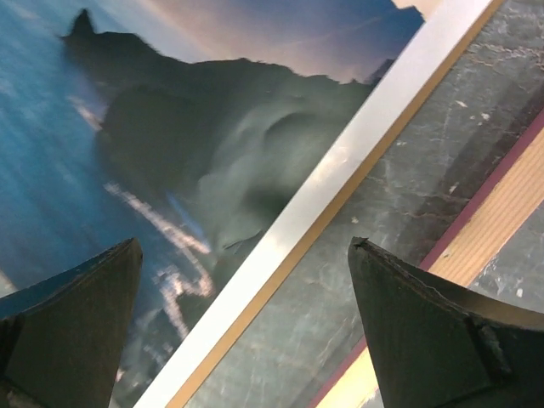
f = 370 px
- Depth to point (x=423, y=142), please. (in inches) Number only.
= 6.7
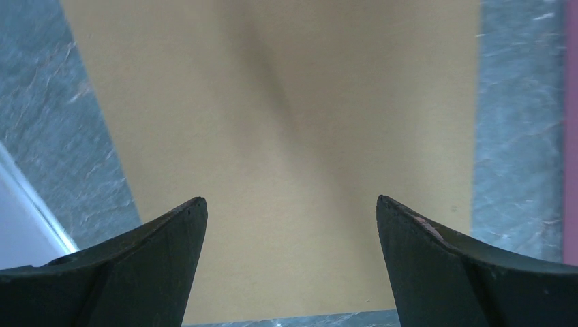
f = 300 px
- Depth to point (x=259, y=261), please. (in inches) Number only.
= 11.4
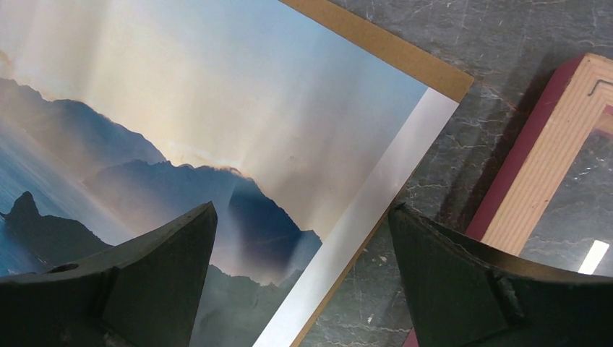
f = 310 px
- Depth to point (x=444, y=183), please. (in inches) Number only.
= 5.8
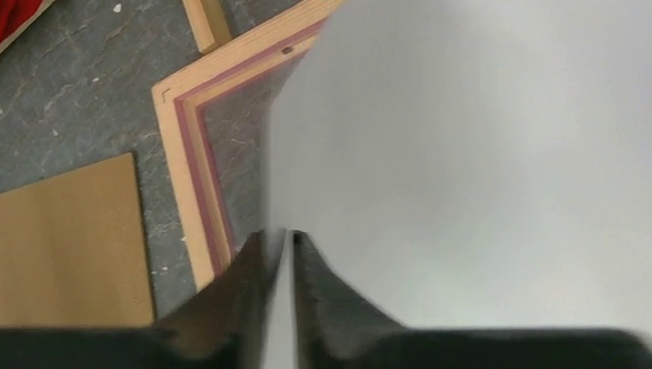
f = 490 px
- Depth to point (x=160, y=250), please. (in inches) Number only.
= 12.7
